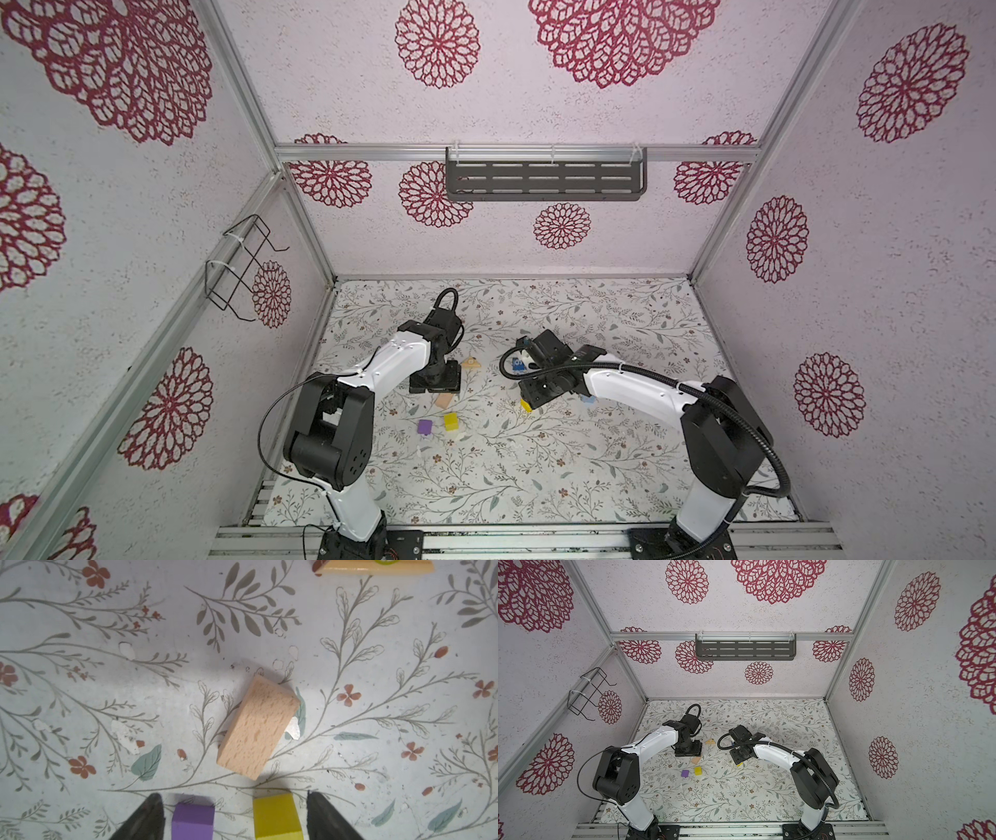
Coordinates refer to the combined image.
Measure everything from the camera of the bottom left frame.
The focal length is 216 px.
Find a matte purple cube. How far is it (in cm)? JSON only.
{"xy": [192, 827], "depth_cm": 15.4}
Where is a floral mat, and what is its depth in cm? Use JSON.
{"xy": [48, 659], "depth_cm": 13.8}
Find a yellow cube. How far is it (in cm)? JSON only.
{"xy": [277, 827], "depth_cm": 13.9}
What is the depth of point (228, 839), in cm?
17.7
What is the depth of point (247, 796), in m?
0.165
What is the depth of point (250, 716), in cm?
13.0
